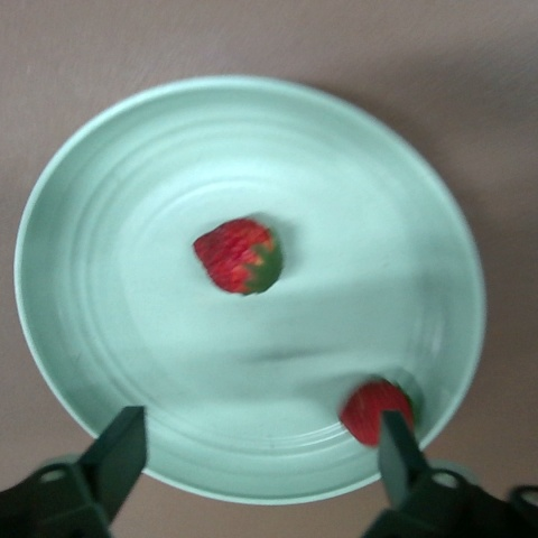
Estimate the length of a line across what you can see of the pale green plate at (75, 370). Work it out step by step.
Actual span ≈ 19.6 cm
Opposite edges: (56, 154), (445, 424)
Span in the image = √((445 - 56)² + (424 - 154)²) = 474 px
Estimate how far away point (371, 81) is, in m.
0.169
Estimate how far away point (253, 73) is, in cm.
17.2
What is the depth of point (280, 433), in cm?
22.8
